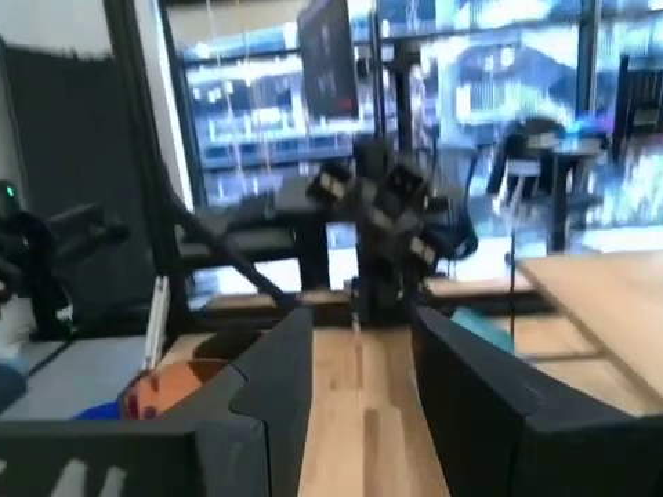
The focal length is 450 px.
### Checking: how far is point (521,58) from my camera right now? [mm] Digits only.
3606

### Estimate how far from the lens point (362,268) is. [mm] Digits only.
742

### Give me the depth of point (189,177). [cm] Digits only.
394.4

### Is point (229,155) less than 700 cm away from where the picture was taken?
yes

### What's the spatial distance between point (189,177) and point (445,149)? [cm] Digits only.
221.9

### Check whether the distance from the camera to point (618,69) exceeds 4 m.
no

